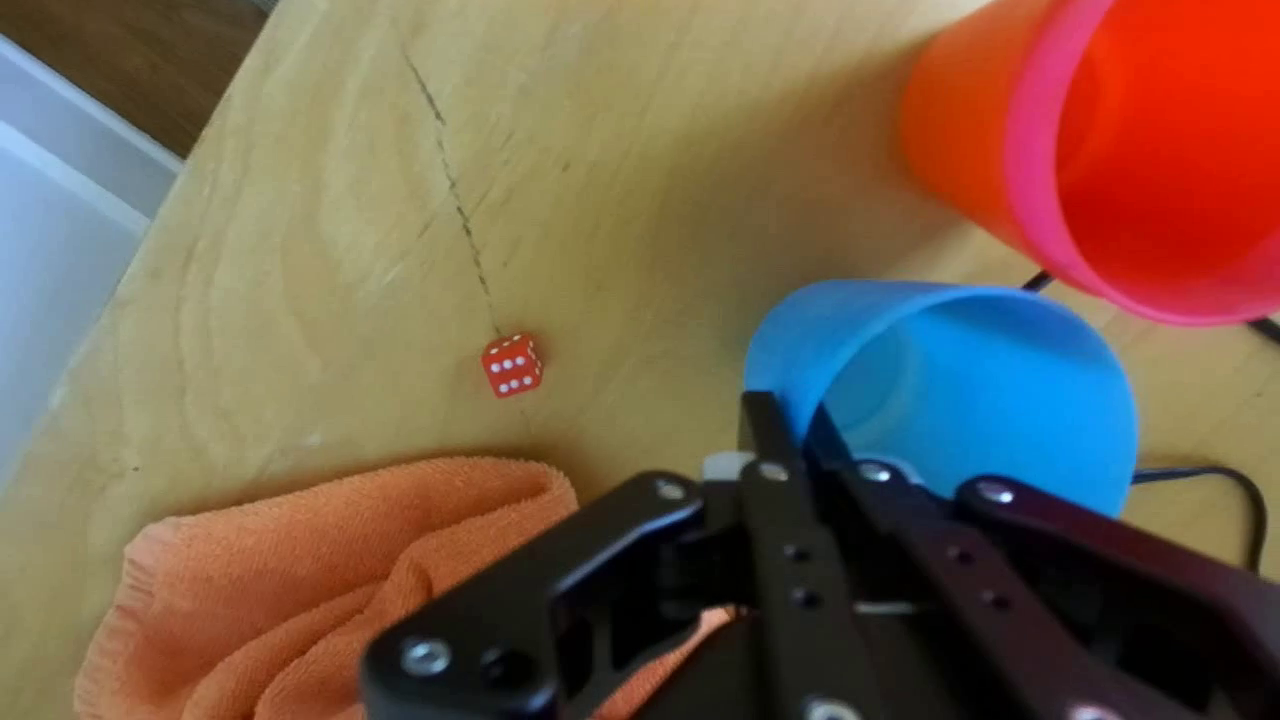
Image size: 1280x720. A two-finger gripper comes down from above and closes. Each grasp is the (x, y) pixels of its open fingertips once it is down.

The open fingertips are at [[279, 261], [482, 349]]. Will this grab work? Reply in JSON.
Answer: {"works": false, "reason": "finger_hits_object"}

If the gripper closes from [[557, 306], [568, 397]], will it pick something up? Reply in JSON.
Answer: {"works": false, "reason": "slips"}

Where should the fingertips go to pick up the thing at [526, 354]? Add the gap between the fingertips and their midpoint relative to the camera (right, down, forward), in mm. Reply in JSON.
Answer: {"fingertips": [[463, 376], [568, 339]], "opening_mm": 38, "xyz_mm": [-43, -2, 243]}

